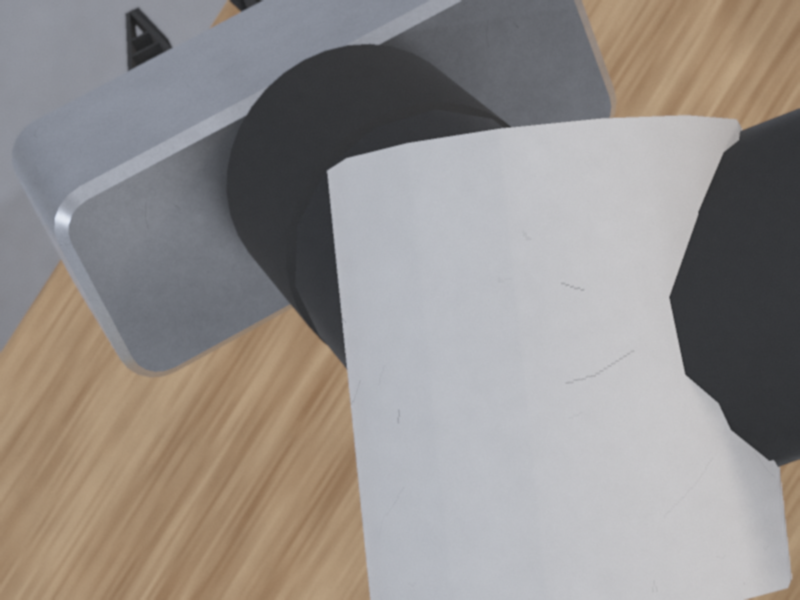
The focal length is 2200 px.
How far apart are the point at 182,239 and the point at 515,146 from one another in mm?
152

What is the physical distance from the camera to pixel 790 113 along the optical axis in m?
0.413

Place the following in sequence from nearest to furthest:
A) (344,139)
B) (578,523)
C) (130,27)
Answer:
(578,523)
(344,139)
(130,27)

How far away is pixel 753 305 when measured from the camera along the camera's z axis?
0.387m

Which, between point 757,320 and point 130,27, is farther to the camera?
point 130,27

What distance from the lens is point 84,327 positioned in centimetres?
77.5

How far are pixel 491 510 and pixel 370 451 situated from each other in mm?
33

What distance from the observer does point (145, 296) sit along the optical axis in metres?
0.522

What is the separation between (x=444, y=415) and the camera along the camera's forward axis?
15.40 inches

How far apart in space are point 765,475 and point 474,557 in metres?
0.057

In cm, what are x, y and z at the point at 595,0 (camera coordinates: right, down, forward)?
(6.9, -10.6, 78.0)

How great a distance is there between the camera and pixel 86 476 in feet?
2.533

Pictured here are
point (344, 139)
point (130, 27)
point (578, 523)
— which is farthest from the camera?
point (130, 27)

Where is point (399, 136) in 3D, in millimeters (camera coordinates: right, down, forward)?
(0, -34, 462)

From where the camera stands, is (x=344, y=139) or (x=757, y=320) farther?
(x=344, y=139)

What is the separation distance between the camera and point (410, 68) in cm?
49.9

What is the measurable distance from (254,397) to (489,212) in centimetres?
39.5

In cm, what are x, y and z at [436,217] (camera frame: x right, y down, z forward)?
(0.7, -1.5, 39.2)

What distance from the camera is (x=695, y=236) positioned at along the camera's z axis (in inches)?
15.46

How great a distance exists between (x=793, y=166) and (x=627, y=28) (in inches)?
15.48

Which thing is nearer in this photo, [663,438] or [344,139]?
[663,438]

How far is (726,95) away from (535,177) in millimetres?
405

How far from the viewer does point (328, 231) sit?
458 mm
